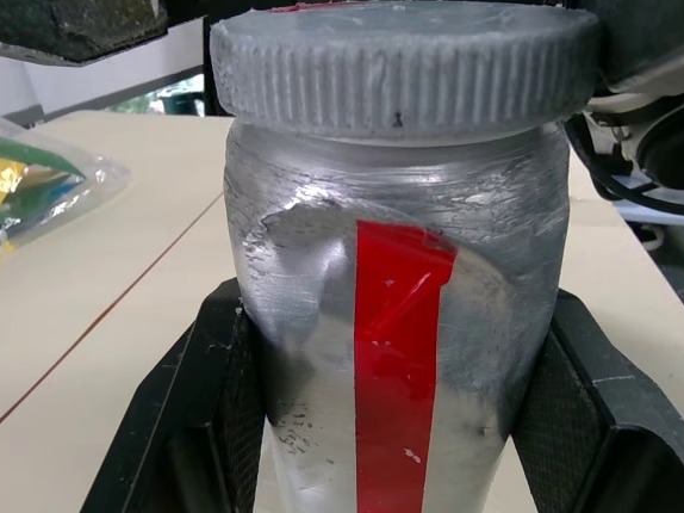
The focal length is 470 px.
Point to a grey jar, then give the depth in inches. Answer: (311, 354), 2.7 inches
